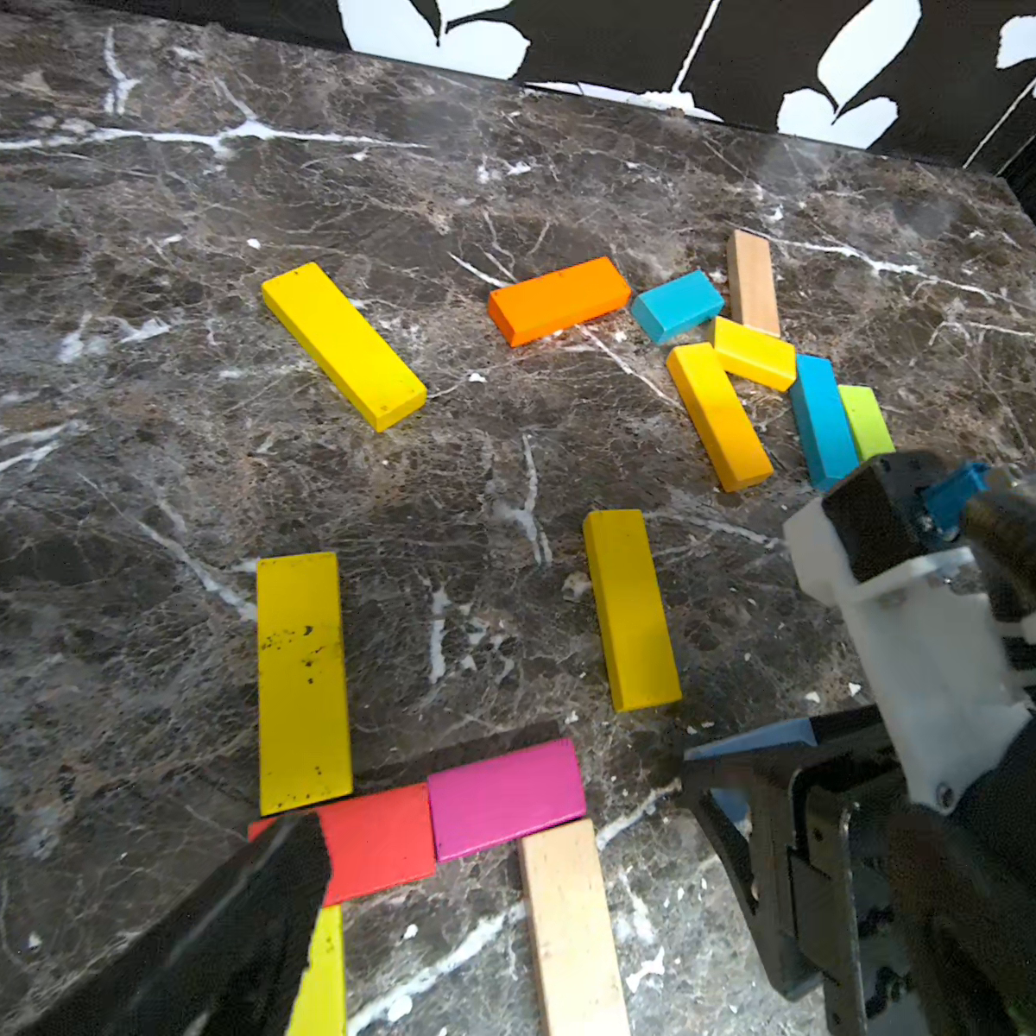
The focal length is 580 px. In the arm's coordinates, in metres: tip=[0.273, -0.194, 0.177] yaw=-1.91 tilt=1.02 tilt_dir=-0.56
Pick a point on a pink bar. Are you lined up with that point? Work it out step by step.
Pink bar: pixel (494, 800)
Going straight down, the gripper lands at: (467, 843)
Offset right in the image ≈ 0.009 m
Offset up in the image ≈ 0.014 m
Image right, in the arm's axes = (cos(yaw), sin(yaw)) = (cos(-1.91), sin(-1.91)) = (-0.333, -0.943)
Image up, in the arm's axes = (-sin(yaw), cos(yaw)) = (0.943, -0.333)
Move = offset right · image right + offset up · image up = 0.009 · (-0.333, -0.943) + 0.014 · (0.943, -0.333) = (0.010, -0.013) m
Target = tip + move = (0.273, -0.194) + (0.010, -0.013) = (0.283, -0.207) m
Distance to move = √(0.010² + (-0.013)²) = 0.016 m
Lined up (within 0.02 m)? 0.016 < 0.02, so yes
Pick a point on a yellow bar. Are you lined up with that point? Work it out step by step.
Yellow bar: pixel (298, 595)
Going straight down, the gripper lands at: (467, 843)
Offset right in the image ≈ -0.077 m
Offset up in the image ≈ 0.082 m
Image right, in the arm's axes = (cos(yaw), sin(yaw)) = (cos(-1.91), sin(-1.91)) = (-0.333, -0.943)
Image up, in the arm's axes = (-sin(yaw), cos(yaw)) = (0.943, -0.333)
Move = offset right · image right + offset up · image up = -0.077 · (-0.333, -0.943) + 0.082 · (0.943, -0.333) = (0.103, 0.045) m
Target = tip + move = (0.273, -0.194) + (0.103, 0.045) = (0.376, -0.149) m
Distance to move = √(0.103² + 0.045²) = 0.112 m
Lined up (within 0.02 m)? 0.112 ≥ 0.02, so no
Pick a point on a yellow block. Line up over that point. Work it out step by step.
Yellow block: pixel (310, 304)
Going straight down, the gripper lands at: (467, 843)
Offset right in the image ≈ -0.102 m
Offset up in the image ≈ 0.221 m
Image right, in the arm's axes = (cos(yaw), sin(yaw)) = (cos(-1.91), sin(-1.91)) = (-0.333, -0.943)
Image up, in the arm's axes = (-sin(yaw), cos(yaw)) = (0.943, -0.333)
Move = offset right · image right + offset up · image up = -0.102 · (-0.333, -0.943) + 0.221 · (0.943, -0.333) = (0.242, 0.023) m
Target = tip + move = (0.273, -0.194) + (0.242, 0.023) = (0.515, -0.171) m
Distance to move = √(0.242² + 0.023²) = 0.243 m
Lined up to begin with (within 0.02 m)? 0.243 ≥ 0.02, so no
